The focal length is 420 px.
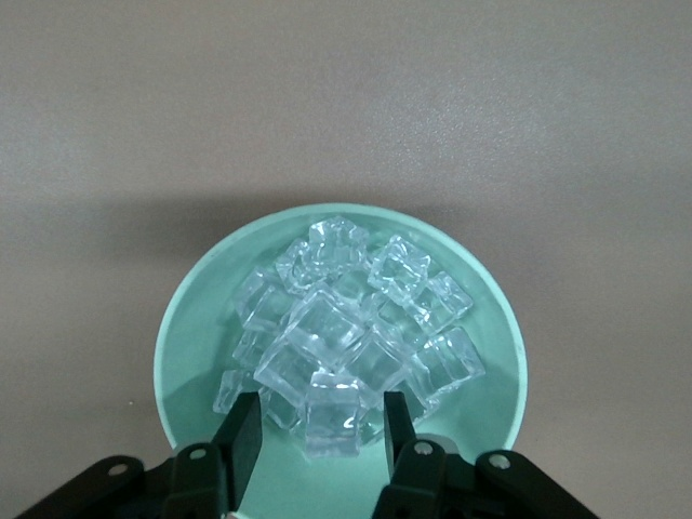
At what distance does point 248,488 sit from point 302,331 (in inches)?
2.73

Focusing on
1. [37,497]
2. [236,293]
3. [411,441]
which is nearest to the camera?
[411,441]

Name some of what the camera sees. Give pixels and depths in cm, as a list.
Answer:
- piled ice [357, 314]: 17.3 cm

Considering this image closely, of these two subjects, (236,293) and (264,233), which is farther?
(236,293)

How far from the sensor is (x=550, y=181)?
7.31 inches

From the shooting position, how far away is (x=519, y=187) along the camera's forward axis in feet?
0.613

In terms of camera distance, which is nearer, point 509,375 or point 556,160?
point 509,375

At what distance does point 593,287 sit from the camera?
0.636 ft

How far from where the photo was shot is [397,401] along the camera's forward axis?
0.472ft

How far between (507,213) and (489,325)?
0.195ft

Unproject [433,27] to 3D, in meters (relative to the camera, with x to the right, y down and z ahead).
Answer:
(0.036, -0.099, 0.176)

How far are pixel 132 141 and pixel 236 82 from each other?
55 millimetres

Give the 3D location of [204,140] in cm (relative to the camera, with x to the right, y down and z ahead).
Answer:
(-6.5, -5.5, 18.8)

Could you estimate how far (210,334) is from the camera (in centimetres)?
17.3

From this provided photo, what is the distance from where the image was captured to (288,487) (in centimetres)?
17.8

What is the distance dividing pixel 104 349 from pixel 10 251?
0.065 meters

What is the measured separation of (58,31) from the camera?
182mm

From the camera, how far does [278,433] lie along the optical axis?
0.187 meters
